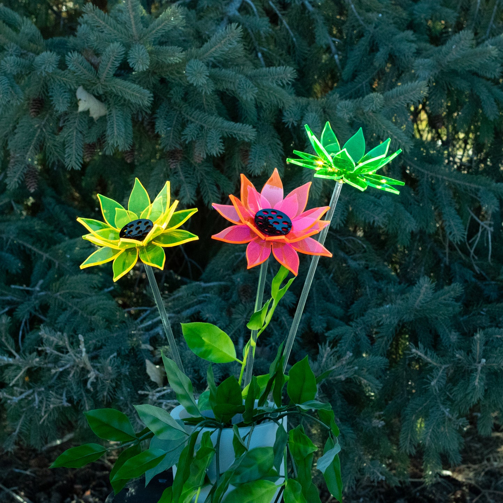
Report the depth value at the flower stake @ <341, 174>. Round it. Tell me briefly.
=> 0.97 meters, roughly.
How far is the pink acrylic flower @ <273, 223> from where the picture was taken? Round it. Tell me briefly.
=> 0.92 meters from the camera.
what depth is the yellow-green acrylic flower @ <136, 230> at
Round it. Tell me briefly.
=> Maybe 0.91 meters.
